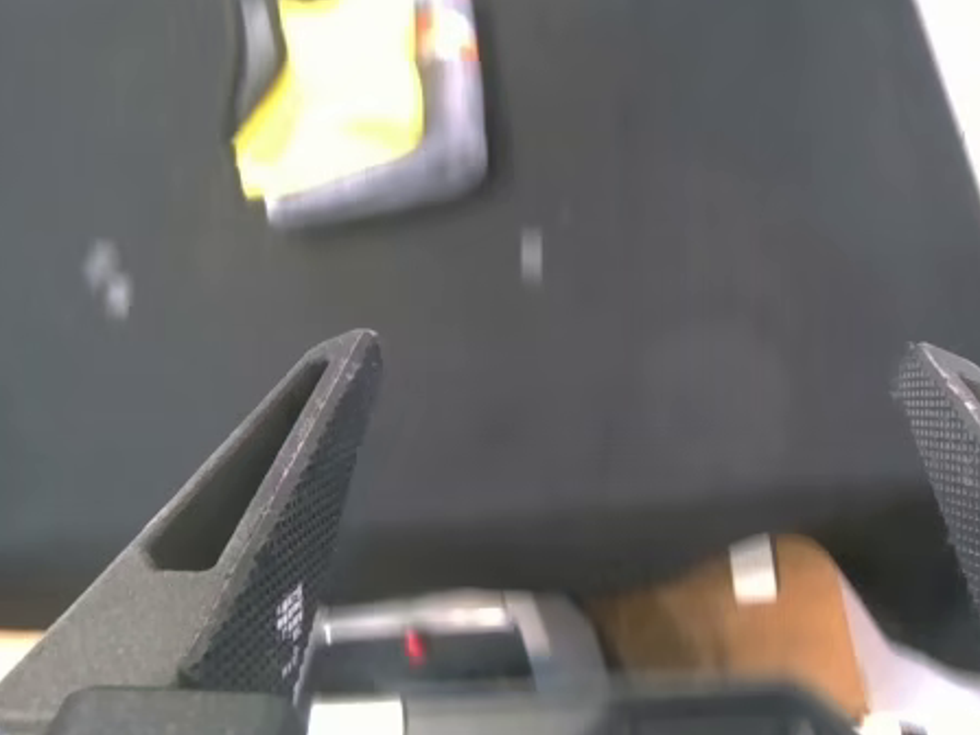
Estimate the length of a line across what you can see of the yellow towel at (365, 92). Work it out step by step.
True size ≈ 9.7 cm
Opposite edges: (266, 96), (421, 90)
Apparent size = sqrt((421 - 266)^2 + (96 - 90)^2) = 155 px
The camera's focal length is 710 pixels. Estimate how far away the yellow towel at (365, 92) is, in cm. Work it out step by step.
Distance from the camera = focal length * true size / apparent size = 710 * 9.7 / 155 = 44.4 cm
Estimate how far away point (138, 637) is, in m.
0.071
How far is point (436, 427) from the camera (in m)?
0.447
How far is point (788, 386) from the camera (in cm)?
42.1
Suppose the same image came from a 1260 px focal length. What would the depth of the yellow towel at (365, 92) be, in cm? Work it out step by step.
Distance from the camera = focal length * true size / apparent size = 1260 * 9.7 / 155 = 78.9 cm
